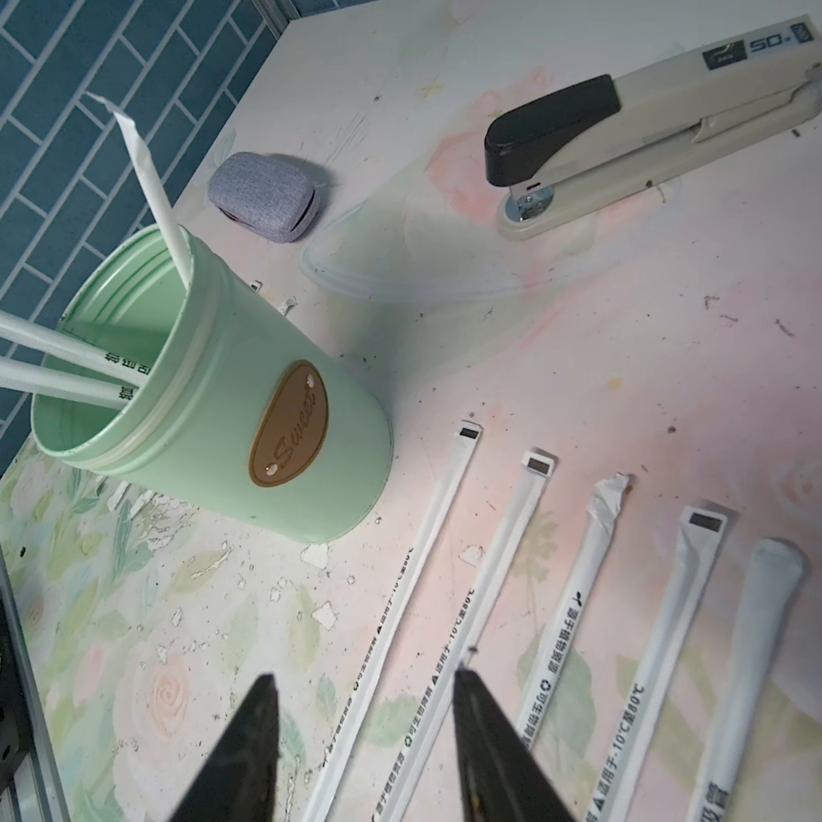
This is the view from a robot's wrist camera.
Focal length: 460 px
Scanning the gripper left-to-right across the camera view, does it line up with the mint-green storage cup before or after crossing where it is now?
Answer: before
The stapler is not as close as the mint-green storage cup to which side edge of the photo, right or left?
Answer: left
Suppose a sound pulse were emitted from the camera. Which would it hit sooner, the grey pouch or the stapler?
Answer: the stapler
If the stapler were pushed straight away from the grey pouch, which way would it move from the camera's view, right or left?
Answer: right
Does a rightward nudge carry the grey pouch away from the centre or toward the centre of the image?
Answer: toward the centre
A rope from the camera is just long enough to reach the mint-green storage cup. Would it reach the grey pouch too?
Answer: no
